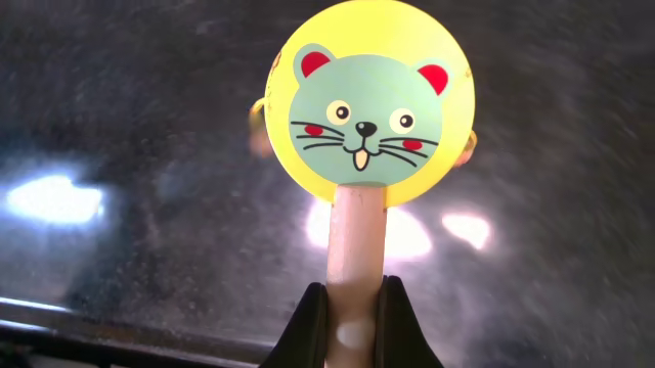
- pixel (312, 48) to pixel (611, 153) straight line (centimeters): 22
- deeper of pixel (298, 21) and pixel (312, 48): pixel (298, 21)
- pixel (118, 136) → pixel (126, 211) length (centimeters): 6
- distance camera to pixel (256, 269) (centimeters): 25
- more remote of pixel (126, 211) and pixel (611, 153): pixel (126, 211)
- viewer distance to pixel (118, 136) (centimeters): 25
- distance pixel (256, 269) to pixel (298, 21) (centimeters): 17
